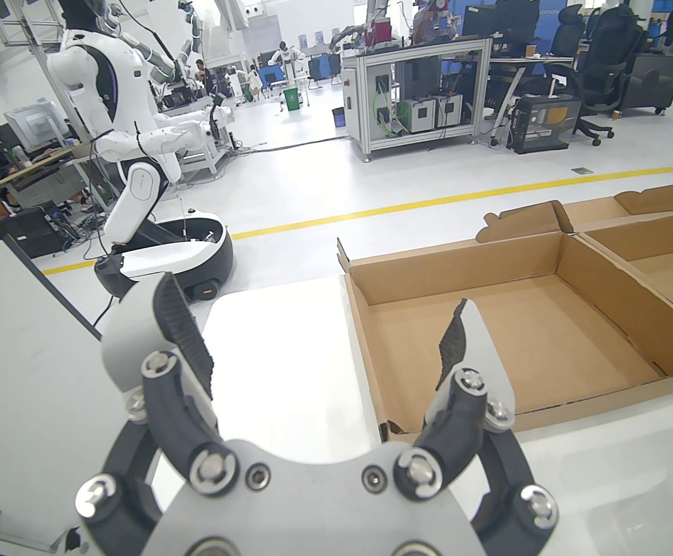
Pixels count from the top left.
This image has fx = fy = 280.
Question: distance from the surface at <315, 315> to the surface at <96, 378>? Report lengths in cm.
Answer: Approximately 45.0 cm.

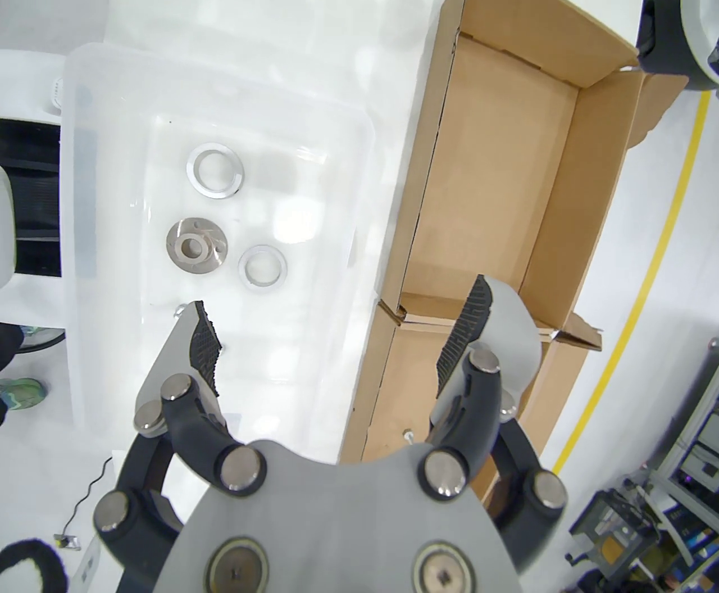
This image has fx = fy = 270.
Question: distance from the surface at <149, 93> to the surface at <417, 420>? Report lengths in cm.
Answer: Approximately 49.3 cm.

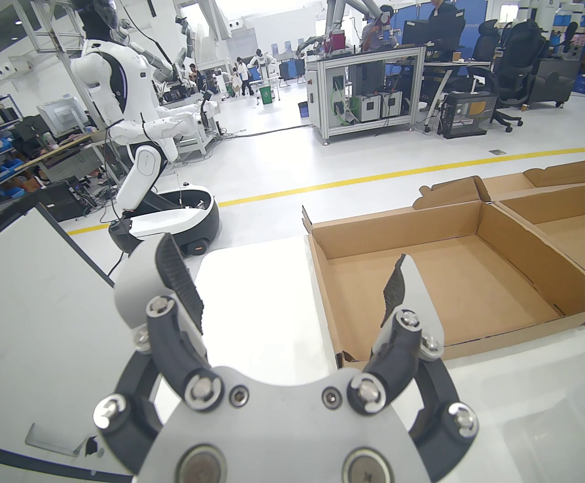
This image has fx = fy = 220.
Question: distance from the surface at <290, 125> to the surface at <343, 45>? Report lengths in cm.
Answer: Approximately 145.1 cm.

